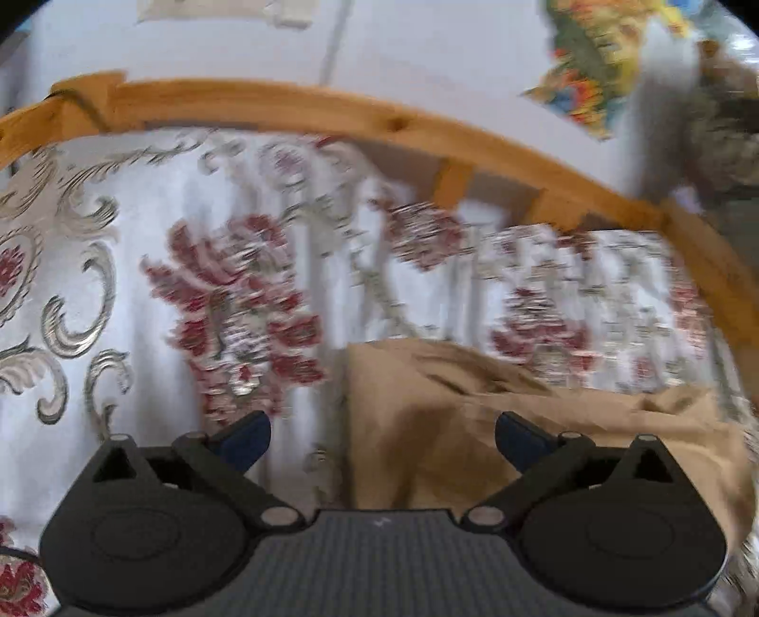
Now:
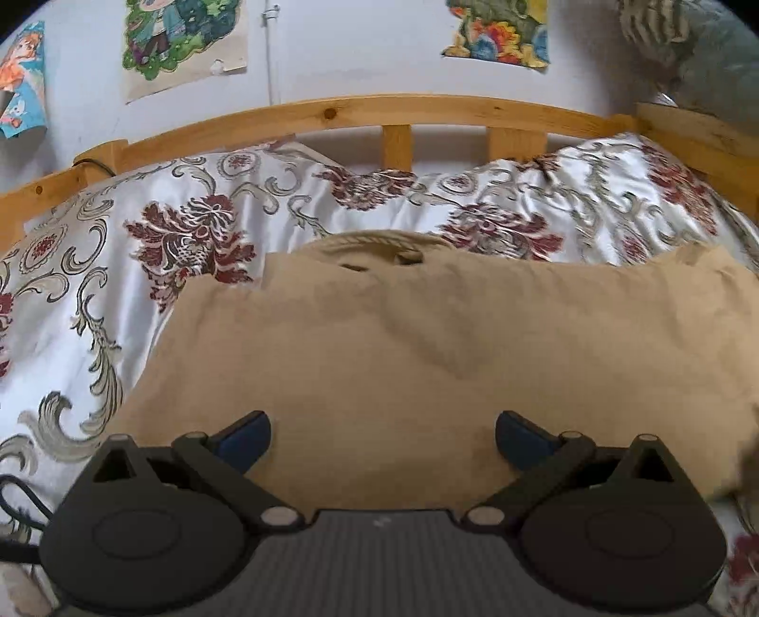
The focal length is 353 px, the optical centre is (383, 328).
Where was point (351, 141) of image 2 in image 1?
[405, 159]
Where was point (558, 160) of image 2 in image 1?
[597, 249]
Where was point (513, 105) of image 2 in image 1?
[573, 174]
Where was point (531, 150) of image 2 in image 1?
[568, 219]
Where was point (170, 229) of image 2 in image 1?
[209, 281]
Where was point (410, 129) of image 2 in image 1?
[472, 169]
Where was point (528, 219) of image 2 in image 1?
[573, 328]
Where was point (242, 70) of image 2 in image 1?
[301, 25]
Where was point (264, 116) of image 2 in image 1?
[320, 100]
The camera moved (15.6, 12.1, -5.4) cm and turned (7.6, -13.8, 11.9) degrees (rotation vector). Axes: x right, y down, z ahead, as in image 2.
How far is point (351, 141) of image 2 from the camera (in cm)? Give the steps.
Match in image 1: (405, 159)
Lens distortion: too large to triangulate
Depth ≈ 53.3 cm
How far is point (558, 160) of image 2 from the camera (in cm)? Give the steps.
Match in image 1: (597, 249)
Lens distortion: too large to triangulate
Depth ≈ 49.5 cm
